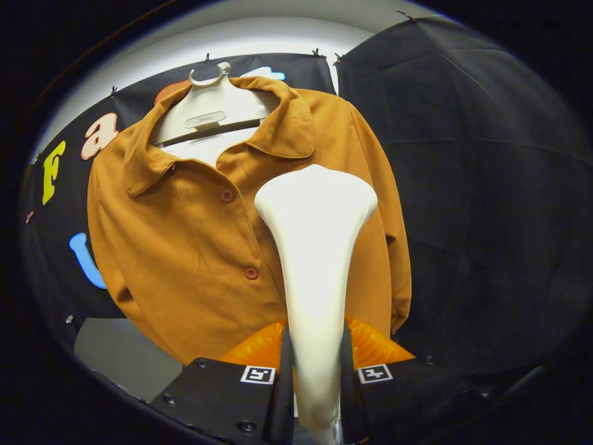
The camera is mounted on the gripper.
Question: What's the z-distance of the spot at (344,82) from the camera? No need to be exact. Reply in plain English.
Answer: Estimated at 838 millimeters.

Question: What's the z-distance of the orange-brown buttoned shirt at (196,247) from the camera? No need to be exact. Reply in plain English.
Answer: Estimated at 206 millimeters.

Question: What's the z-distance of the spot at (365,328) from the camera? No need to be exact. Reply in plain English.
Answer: Estimated at 103 millimeters.

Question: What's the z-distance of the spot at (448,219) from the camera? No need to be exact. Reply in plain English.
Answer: Estimated at 521 millimeters.

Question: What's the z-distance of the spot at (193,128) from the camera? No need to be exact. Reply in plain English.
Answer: Estimated at 205 millimeters.

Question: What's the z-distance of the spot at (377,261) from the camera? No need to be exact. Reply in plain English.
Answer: Estimated at 257 millimeters.

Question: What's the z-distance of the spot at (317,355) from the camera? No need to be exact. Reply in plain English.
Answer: It's about 93 millimeters away.

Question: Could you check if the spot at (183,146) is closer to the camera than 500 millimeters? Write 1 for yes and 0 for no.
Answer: 1

